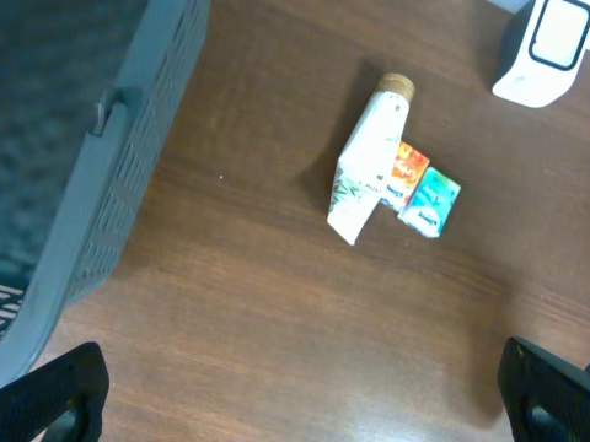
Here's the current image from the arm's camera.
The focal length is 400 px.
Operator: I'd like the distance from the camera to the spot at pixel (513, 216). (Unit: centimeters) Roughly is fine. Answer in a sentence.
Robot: From the viewpoint of this photo, the spot at pixel (513, 216) is 54 centimeters away.
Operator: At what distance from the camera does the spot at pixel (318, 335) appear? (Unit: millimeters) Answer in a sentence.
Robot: The spot at pixel (318, 335) sits 470 millimeters from the camera.
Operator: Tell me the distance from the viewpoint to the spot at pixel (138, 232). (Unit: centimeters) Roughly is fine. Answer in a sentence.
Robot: In this image, the depth of the spot at pixel (138, 232) is roughly 45 centimeters.
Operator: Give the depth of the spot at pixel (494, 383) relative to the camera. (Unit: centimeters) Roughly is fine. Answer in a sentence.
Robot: Along the camera's viewing axis, the spot at pixel (494, 383) is 50 centimeters out.
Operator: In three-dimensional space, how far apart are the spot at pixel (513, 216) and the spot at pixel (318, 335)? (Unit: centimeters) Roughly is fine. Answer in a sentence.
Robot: The straight-line distance between the spot at pixel (513, 216) and the spot at pixel (318, 335) is 32 centimeters.
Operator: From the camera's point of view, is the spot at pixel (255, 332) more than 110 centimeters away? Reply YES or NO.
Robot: NO
